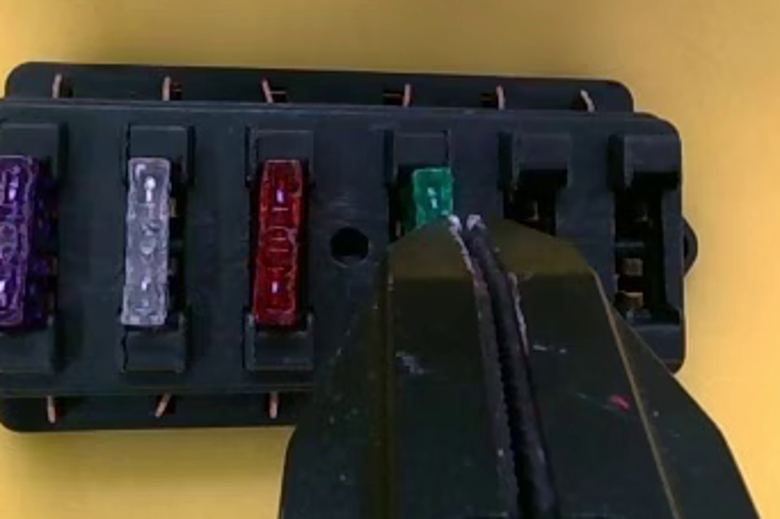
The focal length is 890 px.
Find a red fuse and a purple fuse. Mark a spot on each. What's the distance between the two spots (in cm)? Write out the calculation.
Red fuse: at (282, 174), depth ≈ 11.0 cm
Purple fuse: at (12, 300), depth ≈ 10.0 cm
Gap across the image ≈ 3.3 cm
Depth gap = 11.0 - 10.0 = 1.0 cm
Total distance = √(gap across the image² + depth gap²) = √(3.3² + 1.0²) = 3.4 cm
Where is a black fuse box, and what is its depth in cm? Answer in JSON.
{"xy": [556, 156], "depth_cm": 11.6}
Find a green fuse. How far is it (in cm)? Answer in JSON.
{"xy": [435, 179], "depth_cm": 11.3}
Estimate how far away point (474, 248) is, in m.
0.095
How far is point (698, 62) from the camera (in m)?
0.144
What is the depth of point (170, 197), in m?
0.108
